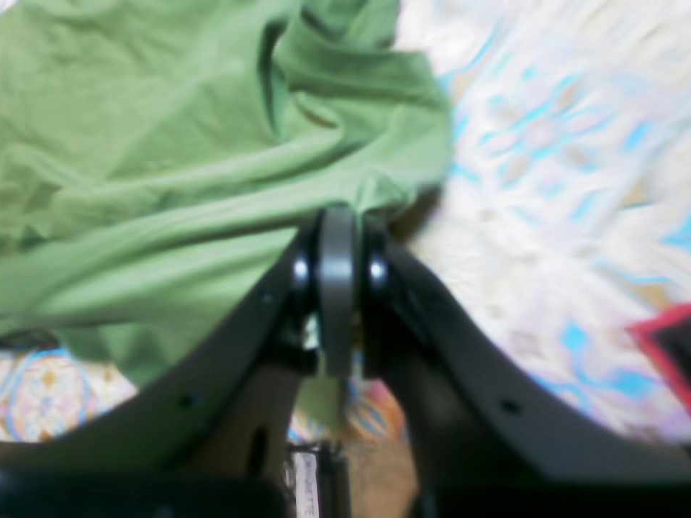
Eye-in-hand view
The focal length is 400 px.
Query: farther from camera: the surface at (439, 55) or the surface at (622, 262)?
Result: The surface at (439, 55).
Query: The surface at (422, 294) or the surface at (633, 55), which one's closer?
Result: The surface at (422, 294).
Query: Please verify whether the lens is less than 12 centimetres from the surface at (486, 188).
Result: No.
